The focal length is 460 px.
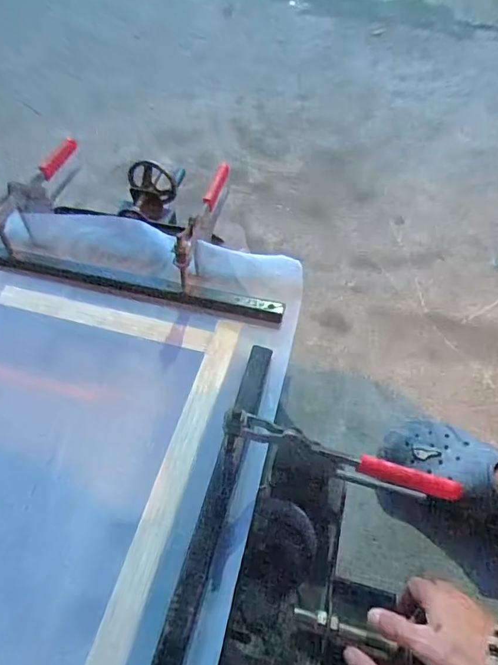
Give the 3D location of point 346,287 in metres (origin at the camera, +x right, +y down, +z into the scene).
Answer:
(0.174, -0.081, 0.834)

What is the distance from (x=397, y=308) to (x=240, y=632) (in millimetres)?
550

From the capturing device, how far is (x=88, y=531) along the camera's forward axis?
0.59 meters

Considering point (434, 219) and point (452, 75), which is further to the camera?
point (452, 75)

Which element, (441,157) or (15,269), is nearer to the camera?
(15,269)

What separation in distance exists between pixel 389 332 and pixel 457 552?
33.8cm

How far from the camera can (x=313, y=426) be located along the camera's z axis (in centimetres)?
67.6

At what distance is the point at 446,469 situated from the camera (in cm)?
59.5

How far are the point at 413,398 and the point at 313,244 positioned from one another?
352 millimetres

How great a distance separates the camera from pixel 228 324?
0.68m

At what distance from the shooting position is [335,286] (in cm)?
83.6

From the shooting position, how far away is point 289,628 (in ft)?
1.59

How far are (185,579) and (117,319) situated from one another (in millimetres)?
363

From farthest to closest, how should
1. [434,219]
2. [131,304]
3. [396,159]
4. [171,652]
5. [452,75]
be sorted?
[452,75], [396,159], [434,219], [131,304], [171,652]

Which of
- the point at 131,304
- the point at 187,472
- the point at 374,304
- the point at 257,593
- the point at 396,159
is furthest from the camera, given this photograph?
the point at 396,159

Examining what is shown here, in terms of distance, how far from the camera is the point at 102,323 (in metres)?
0.67

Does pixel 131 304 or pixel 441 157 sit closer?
pixel 131 304

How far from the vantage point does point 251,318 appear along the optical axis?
68.4cm

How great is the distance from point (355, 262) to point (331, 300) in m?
0.10

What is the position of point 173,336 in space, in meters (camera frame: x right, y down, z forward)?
(-0.109, 0.006, 0.665)

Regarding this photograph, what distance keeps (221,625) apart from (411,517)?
0.889 feet

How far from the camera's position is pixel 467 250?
2.951 ft

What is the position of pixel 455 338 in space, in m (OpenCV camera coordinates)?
(0.344, 0.010, 0.779)
